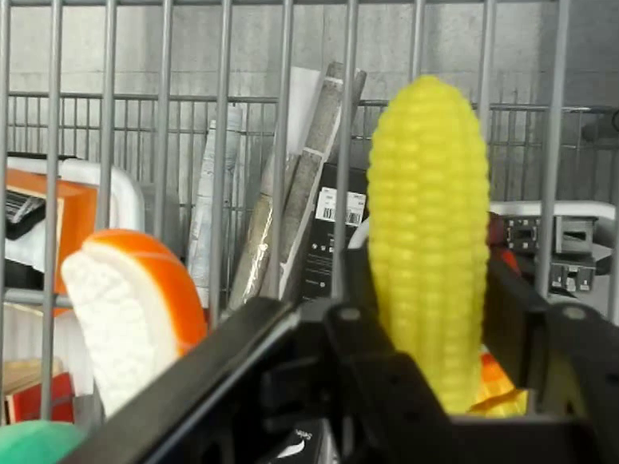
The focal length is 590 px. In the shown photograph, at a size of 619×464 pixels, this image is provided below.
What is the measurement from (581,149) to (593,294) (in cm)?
26.1

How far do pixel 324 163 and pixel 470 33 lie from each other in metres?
0.331

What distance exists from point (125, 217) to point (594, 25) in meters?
0.695

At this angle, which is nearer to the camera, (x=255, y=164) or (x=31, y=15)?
(x=255, y=164)

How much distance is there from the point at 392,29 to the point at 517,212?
1.261ft

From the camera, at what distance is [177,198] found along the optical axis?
34.04 inches

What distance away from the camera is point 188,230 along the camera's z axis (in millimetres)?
831

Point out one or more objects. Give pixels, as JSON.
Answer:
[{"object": "cob", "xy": [429, 235]}]

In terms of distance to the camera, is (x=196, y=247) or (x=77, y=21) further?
(x=77, y=21)

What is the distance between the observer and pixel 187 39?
3.100 ft

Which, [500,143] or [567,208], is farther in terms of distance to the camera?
[500,143]

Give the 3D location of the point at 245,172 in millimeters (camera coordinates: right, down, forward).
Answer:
(-88, -83, 811)

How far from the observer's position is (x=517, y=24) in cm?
85.5

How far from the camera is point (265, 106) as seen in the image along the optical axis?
2.686 ft

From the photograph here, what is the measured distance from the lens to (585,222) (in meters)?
0.627

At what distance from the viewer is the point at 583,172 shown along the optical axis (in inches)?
31.53

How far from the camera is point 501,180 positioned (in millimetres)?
822

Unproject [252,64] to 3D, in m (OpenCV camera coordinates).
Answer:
(-0.089, -0.265, 0.925)
